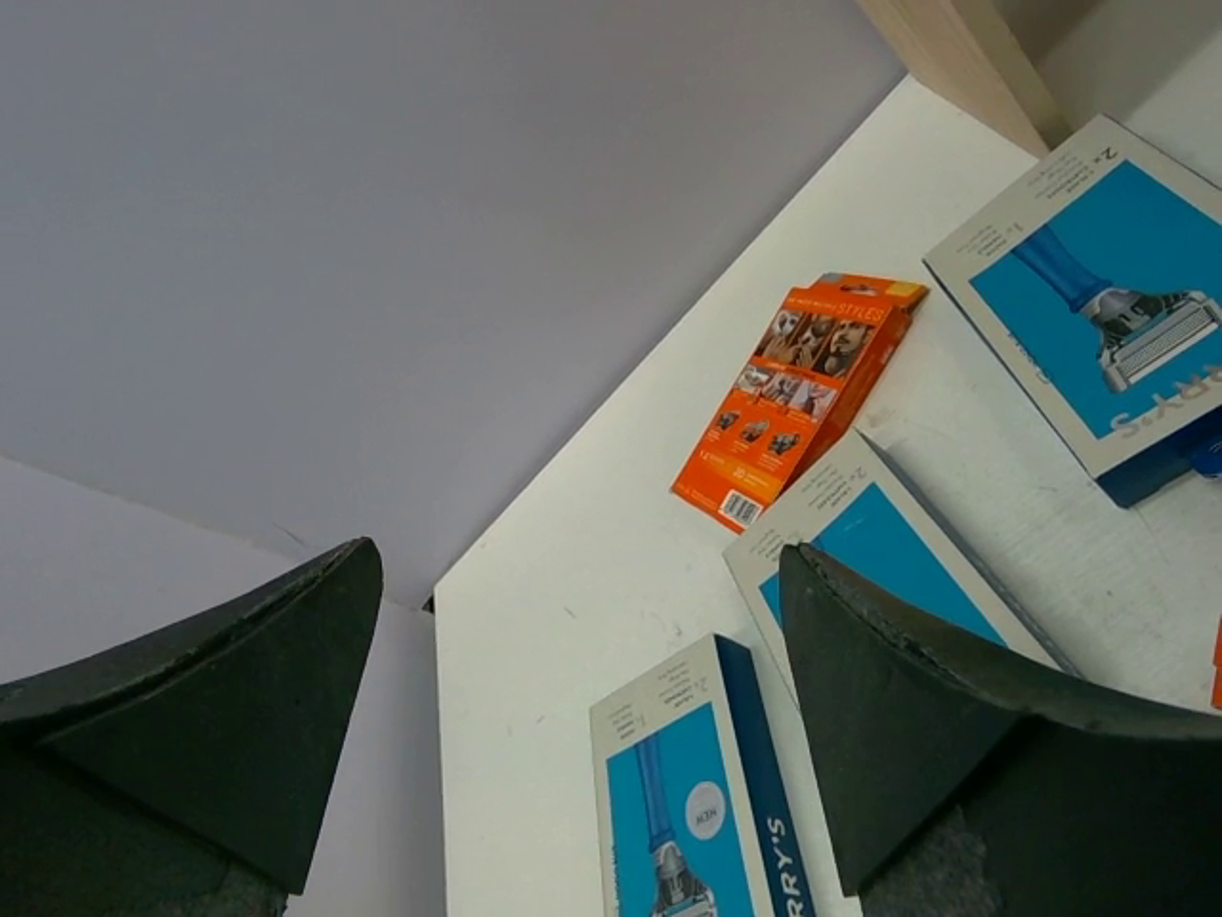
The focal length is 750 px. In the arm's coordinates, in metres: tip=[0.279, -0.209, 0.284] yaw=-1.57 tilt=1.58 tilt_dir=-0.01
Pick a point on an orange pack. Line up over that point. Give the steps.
Orange pack: at (837, 329)
Going straight down, the gripper lands at: (1103, 823)
Error right in the image: about -0.038 m
Error up in the image: about 0.302 m
Image right, in the arm's axes = (cos(yaw), sin(yaw)) = (cos(-1.57), sin(-1.57)) = (0.001, -1.000)
Image up, in the arm's axes = (-sin(yaw), cos(yaw)) = (1.000, 0.001)
Move = error right * image right + error up * image up = -0.038 * (0.001, -1.000) + 0.302 * (1.000, 0.001) = (0.302, 0.038) m
Goal = tip + move = (0.279, -0.209) + (0.302, 0.038) = (0.581, -0.171) m
Length of the move = sqrt(0.302^2 + 0.038^2) = 0.304 m
Lined up already (within 0.02 m)? 0.304 >= 0.02, so no
